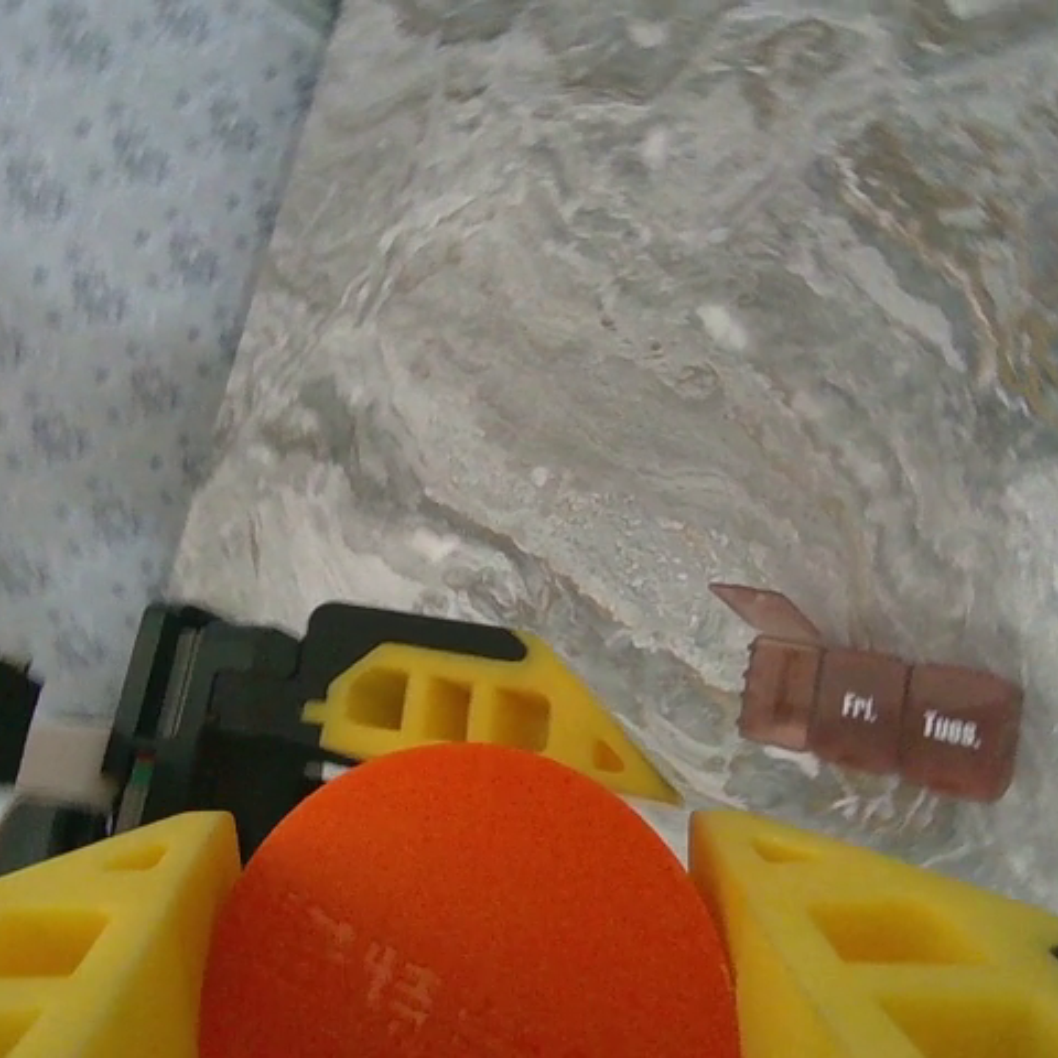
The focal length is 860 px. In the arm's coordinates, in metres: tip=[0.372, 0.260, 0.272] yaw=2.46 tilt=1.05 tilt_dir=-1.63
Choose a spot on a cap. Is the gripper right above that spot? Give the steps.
Cap: pixel (448, 970)
Spot straight below the gripper: (460, 855)
Gap right in the image ≈ 0.013 m
Gap up in the image ≈ -0.008 m
Image right, in the arm's axes = (cos(yaw), sin(yaw)) = (cos(2.46), sin(2.46)) = (-0.777, 0.630)
Image up, in the arm's axes = (-sin(yaw), cos(yaw)) = (-0.630, -0.777)
Move = gap right × image right + gap up × image up = 0.013 × (-0.777, 0.630) + (-0.008) × (-0.630, -0.777) = (-0.005, 0.014) m
Goal = tip + move = (0.372, 0.260) + (-0.005, 0.014) = (0.367, 0.274) m
Distance to move = √((-0.005)² + 0.014²) = 0.015 m
Lined up (within 0.02 m)? 0.015 < 0.02, so yes
